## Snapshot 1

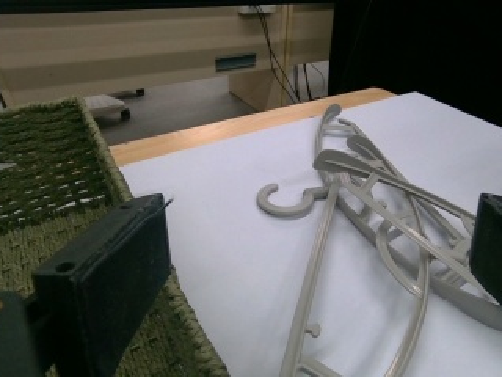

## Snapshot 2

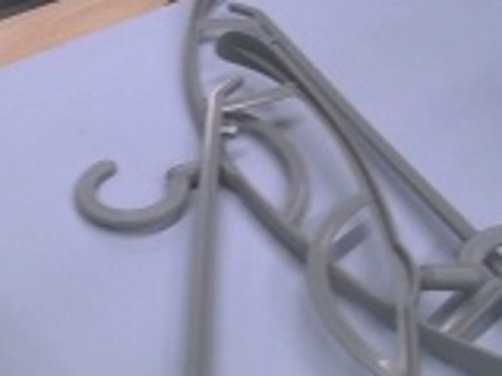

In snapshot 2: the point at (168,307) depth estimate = 329 millimeters
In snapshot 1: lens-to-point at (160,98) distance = 2144 millimeters
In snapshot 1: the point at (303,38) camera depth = 1719 millimeters
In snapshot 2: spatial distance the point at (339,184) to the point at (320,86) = 89 millimeters
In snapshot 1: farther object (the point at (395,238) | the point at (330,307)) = the point at (395,238)
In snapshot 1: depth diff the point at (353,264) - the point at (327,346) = 64 millimeters
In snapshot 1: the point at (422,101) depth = 653 millimeters
